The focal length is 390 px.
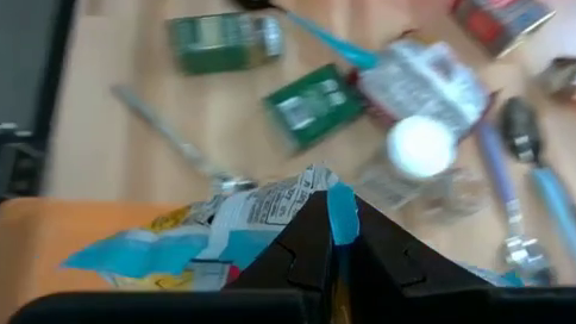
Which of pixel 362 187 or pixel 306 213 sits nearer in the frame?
pixel 306 213

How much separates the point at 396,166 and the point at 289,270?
214 mm

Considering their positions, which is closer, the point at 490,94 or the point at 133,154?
the point at 133,154

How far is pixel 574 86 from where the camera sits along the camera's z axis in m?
0.39

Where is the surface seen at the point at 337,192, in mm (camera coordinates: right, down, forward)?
(13, 8, 105)

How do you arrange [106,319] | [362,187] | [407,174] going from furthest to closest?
[362,187]
[407,174]
[106,319]

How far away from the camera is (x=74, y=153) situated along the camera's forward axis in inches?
14.19

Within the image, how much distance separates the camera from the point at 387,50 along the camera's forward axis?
0.38m

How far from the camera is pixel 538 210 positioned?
0.36m

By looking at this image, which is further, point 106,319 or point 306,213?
point 306,213

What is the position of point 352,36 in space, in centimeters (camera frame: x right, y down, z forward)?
(7.2, -13.8, 41.9)

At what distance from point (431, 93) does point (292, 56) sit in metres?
0.15

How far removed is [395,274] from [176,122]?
340 mm

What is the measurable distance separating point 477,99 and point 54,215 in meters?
0.38

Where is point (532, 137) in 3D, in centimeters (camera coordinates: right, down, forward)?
(24.4, -2.4, 37.4)

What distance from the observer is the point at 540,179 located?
0.36 meters

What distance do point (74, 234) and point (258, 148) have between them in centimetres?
17.3

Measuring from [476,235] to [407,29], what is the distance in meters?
0.23

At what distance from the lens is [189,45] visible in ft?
1.17

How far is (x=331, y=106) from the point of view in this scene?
1.172ft

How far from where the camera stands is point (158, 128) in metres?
0.37

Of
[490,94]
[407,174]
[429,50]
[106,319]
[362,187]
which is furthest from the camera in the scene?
[490,94]

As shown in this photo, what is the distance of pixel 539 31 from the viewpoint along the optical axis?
0.44m
